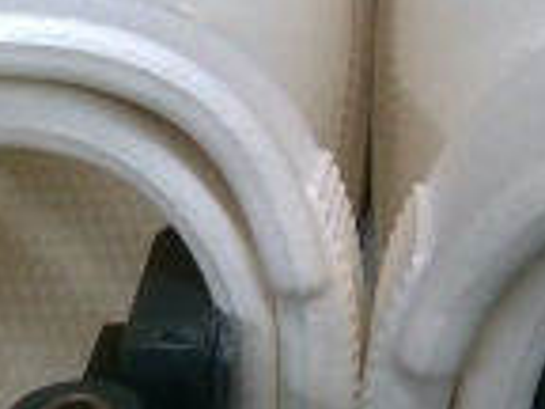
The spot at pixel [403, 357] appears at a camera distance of 7 centimeters.
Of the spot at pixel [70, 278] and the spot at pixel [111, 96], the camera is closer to the spot at pixel [111, 96].
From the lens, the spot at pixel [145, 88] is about 8 centimeters away.
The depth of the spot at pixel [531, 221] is 7 centimeters.
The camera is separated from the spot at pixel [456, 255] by 7 centimeters.
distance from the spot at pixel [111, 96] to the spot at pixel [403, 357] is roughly 4 centimeters
